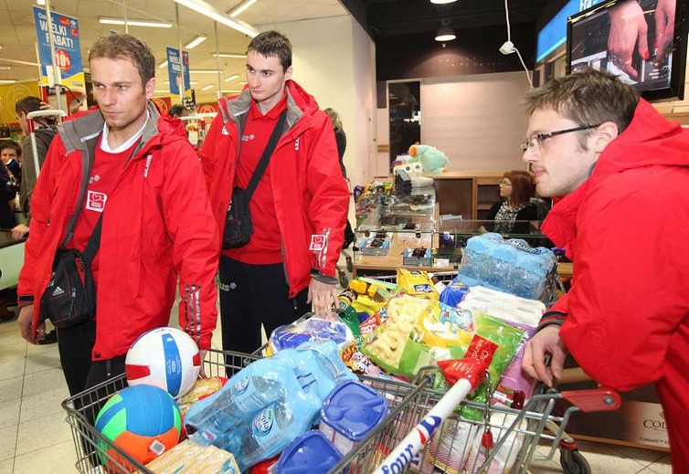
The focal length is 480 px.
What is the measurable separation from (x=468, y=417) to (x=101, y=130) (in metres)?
1.61

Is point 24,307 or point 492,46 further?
point 492,46

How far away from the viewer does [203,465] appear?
99cm

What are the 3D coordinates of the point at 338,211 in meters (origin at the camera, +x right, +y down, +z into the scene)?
(-0.03, -0.12, 2.19)

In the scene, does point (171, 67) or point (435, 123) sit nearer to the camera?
point (171, 67)

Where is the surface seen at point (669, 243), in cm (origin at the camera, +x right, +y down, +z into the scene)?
(68, 1, 100)

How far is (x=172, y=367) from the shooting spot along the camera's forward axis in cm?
134

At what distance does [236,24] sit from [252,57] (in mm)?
7684

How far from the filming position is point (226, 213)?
2.23m

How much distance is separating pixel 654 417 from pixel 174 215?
249 cm

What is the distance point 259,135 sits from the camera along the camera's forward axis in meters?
2.32

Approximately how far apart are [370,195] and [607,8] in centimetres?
265

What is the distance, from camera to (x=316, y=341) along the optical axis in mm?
1478

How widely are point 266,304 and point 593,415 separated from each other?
180 cm

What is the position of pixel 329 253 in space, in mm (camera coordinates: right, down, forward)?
(-67, 73, 2119)

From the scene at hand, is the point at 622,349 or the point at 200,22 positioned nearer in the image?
the point at 622,349

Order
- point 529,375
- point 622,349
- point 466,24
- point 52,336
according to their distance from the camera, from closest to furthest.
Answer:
point 622,349 → point 529,375 → point 52,336 → point 466,24

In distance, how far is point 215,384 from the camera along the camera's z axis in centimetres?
142

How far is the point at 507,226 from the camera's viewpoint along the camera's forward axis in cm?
324

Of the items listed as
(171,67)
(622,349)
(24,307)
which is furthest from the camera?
(171,67)

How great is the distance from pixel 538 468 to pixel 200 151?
7.79 ft

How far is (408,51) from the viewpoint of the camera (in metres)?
11.8

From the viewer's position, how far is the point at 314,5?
870 cm
